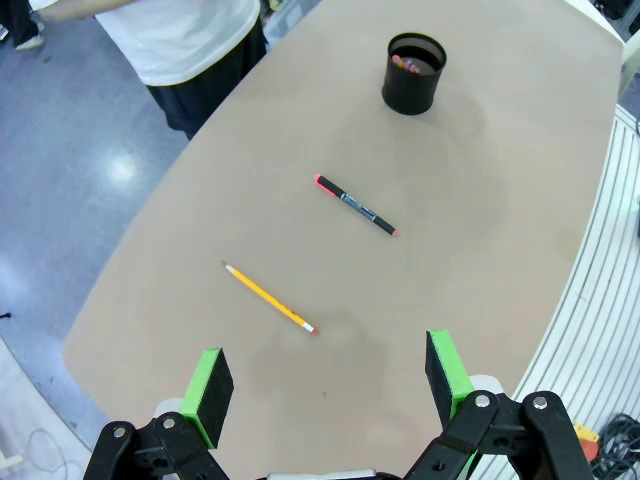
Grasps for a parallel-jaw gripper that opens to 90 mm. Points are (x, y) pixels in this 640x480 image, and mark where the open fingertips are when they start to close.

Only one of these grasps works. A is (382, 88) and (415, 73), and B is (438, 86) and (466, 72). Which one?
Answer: A

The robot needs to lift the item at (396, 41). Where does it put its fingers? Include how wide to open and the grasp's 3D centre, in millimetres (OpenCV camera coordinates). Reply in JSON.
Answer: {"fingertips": [[384, 58], [445, 73]], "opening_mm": 90, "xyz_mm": [131, -258, 460]}

